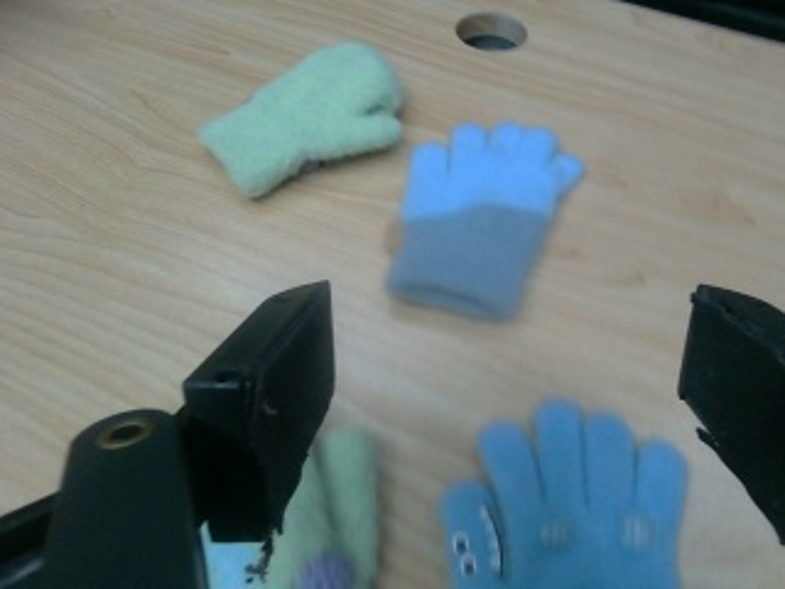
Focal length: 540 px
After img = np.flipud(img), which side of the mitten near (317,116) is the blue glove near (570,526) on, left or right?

Right

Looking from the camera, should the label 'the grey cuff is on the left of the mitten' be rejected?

Yes

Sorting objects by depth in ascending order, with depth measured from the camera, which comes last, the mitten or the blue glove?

The mitten

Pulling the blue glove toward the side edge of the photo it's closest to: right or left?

Right

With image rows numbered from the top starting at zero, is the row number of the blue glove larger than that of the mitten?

Yes

